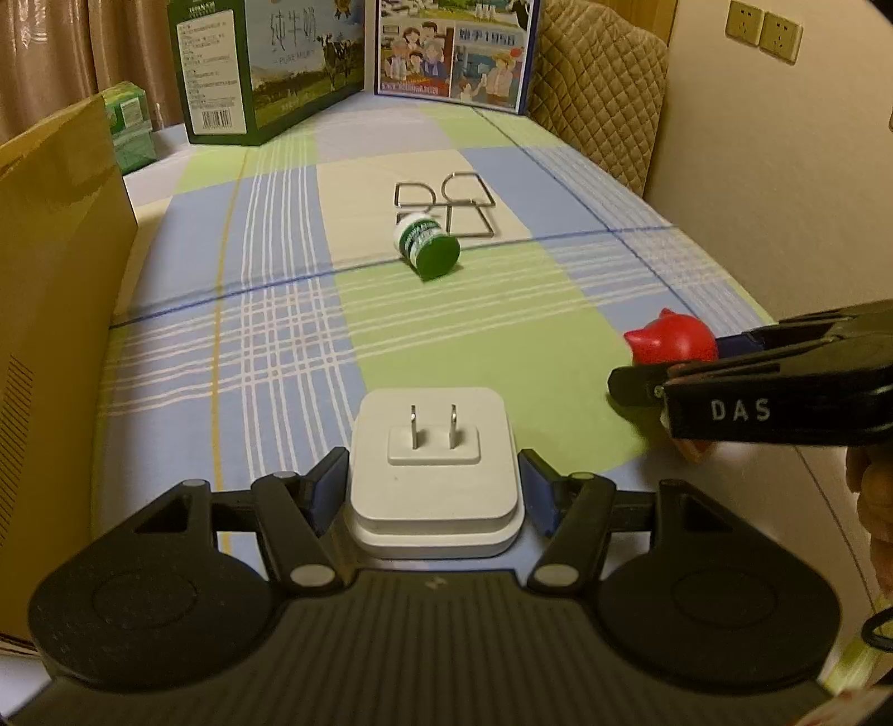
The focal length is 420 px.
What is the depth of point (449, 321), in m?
0.23
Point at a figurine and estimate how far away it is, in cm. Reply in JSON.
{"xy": [673, 338], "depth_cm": 16.9}
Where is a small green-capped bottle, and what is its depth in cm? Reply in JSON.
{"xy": [426, 246], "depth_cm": 24.1}
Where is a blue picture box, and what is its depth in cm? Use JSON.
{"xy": [452, 50], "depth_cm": 46.4}
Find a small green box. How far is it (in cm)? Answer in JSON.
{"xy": [130, 126], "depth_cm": 33.0}
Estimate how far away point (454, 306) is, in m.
0.24
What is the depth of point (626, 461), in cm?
17.7
